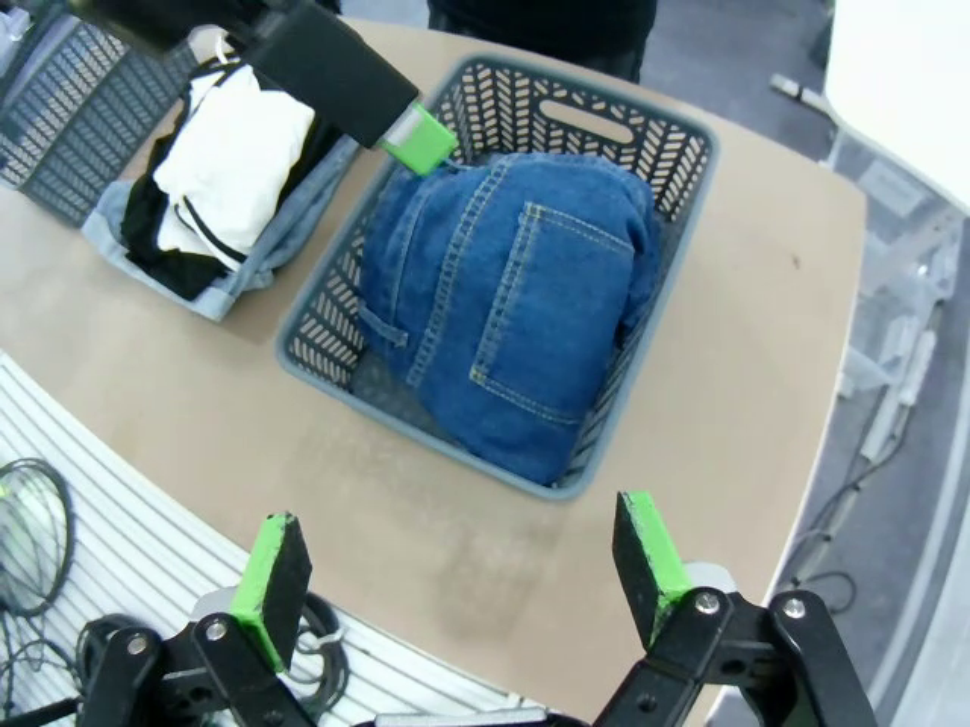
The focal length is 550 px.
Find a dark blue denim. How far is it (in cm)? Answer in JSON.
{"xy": [510, 271], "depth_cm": 34.9}
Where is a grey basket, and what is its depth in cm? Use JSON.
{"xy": [493, 105], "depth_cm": 45.4}
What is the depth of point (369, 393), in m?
0.461
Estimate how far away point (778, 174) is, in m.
0.495
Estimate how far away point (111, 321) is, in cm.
51.0
